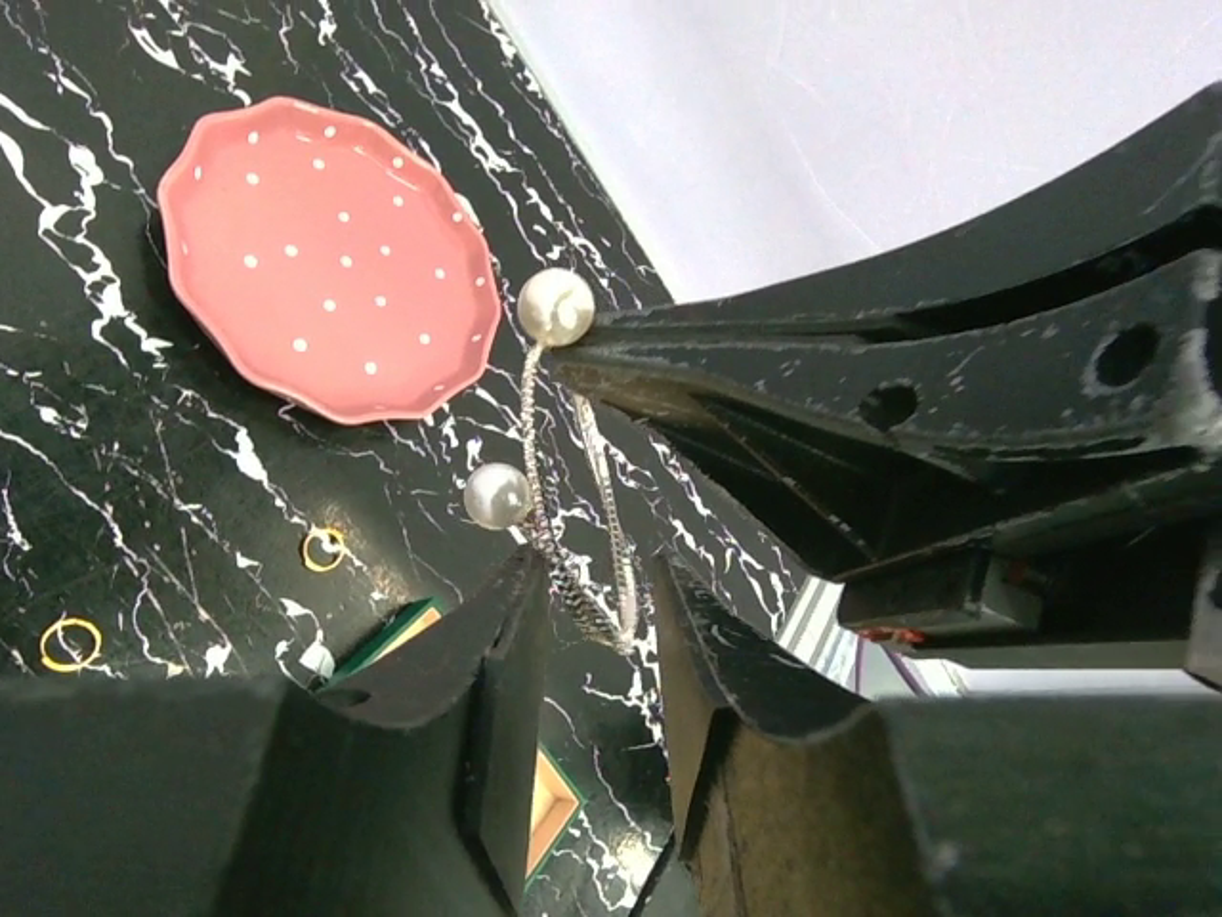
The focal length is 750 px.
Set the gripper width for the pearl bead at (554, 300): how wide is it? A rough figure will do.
15 millimetres
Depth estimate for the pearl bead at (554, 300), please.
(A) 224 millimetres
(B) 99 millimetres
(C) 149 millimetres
C
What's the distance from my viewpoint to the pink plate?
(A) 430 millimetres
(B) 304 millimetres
A
